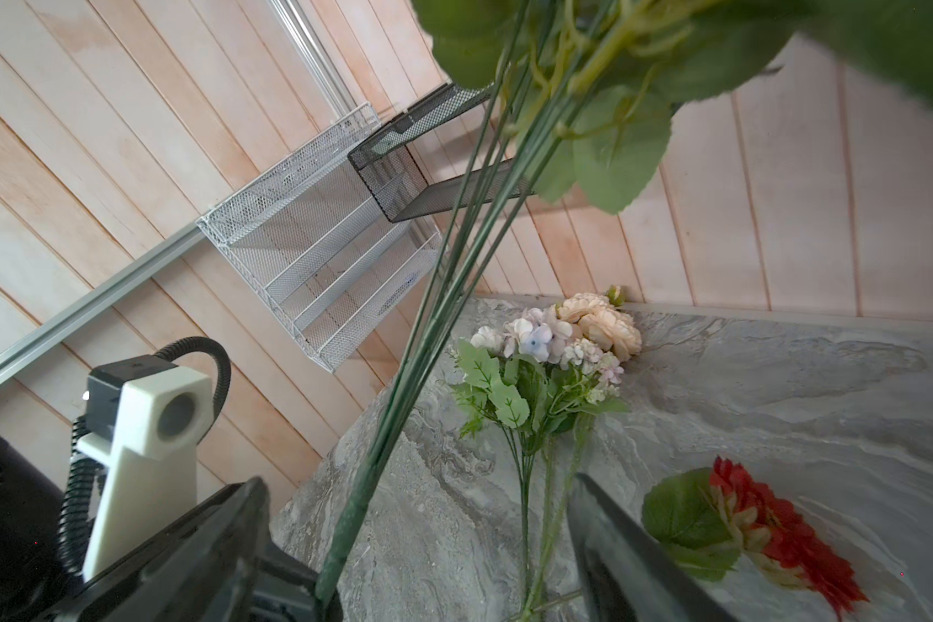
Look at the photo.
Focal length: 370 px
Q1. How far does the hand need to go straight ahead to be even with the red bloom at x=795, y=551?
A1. 77 mm

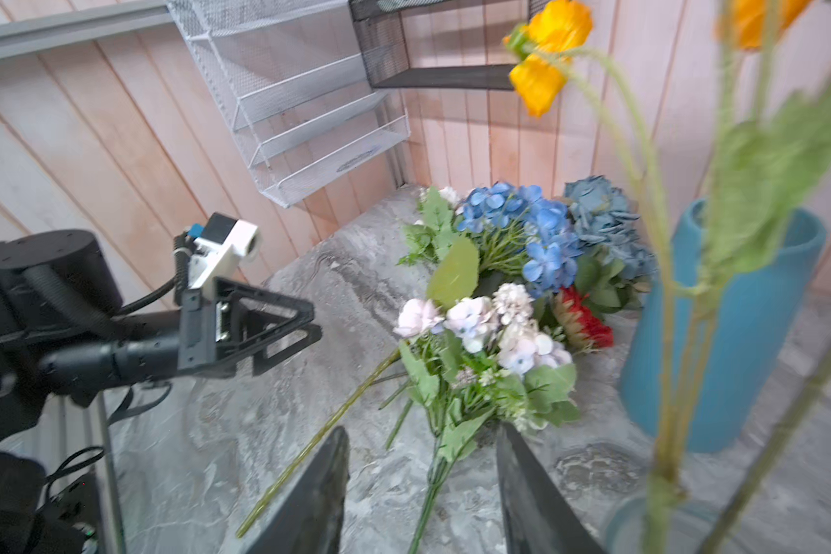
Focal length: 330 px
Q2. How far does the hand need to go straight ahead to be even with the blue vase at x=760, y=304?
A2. 110 mm

